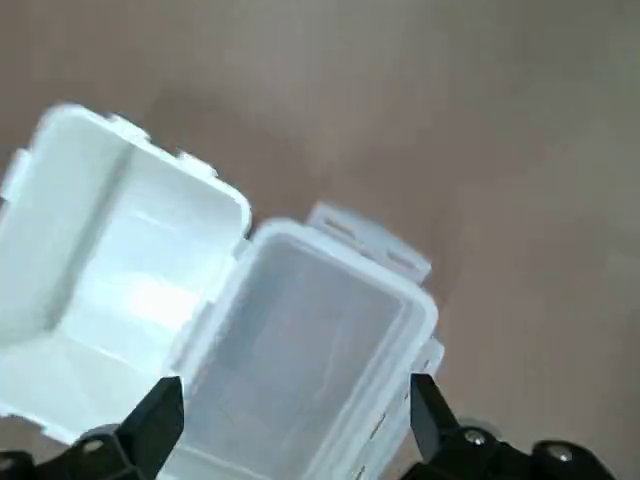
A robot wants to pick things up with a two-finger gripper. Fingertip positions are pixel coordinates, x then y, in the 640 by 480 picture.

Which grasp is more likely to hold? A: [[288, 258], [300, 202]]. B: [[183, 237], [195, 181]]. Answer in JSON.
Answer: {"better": "A", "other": "misses"}

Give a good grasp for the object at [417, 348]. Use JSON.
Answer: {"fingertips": [[185, 321], [247, 317]]}

